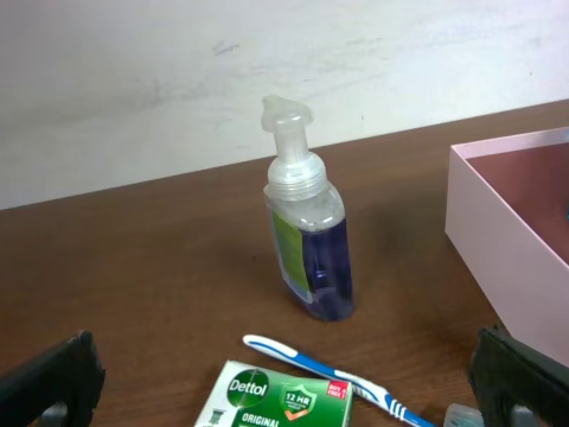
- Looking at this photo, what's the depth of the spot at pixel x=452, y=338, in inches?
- The distance from the camera to the spot at pixel x=452, y=338 is 11 inches.
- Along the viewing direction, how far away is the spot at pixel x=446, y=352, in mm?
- The spot at pixel x=446, y=352 has a depth from the camera of 273 millimeters.
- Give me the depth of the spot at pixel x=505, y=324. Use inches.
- The spot at pixel x=505, y=324 lies at roughly 11 inches from the camera.
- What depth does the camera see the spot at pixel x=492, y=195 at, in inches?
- From where the picture was taken, the spot at pixel x=492, y=195 is about 11 inches away.
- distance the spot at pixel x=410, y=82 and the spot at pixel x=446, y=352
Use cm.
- Measured point to point, the spot at pixel x=410, y=82 and the spot at pixel x=446, y=352 are 44 centimeters apart.
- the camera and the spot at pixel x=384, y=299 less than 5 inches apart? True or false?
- false
